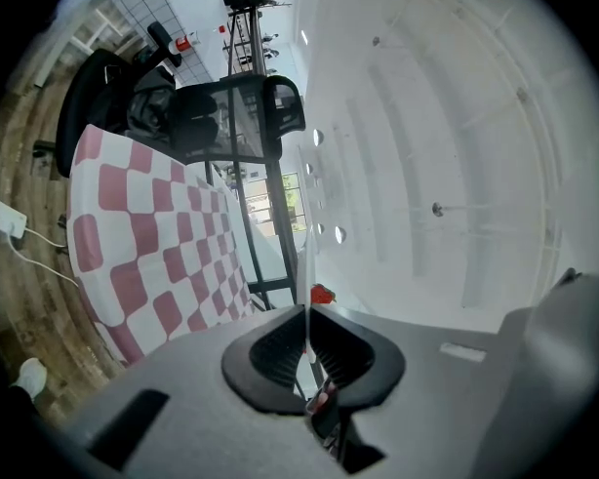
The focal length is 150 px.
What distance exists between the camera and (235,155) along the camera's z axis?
0.591m

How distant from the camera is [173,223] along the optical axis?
33.2cm

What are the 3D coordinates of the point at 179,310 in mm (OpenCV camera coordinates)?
(-304, 183, 295)

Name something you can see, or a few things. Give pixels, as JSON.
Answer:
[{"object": "strawberry", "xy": [321, 293]}, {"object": "plate", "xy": [306, 280]}]

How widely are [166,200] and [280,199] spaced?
55.7cm

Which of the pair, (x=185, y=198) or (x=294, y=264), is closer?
(x=185, y=198)

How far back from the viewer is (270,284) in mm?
885

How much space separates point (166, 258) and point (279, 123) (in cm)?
71.6

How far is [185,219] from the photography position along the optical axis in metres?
0.389

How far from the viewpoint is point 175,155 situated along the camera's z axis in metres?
0.493

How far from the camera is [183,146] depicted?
50.3 cm

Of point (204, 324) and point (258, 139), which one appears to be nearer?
point (204, 324)

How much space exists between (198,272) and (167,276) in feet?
0.422

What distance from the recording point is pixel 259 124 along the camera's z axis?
58.6 centimetres

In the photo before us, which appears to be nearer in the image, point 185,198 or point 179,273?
point 179,273

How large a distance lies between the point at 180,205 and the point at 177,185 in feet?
0.203

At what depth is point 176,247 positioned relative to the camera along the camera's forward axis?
33.3cm

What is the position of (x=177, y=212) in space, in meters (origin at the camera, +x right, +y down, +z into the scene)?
(-0.355, -0.077, 0.352)
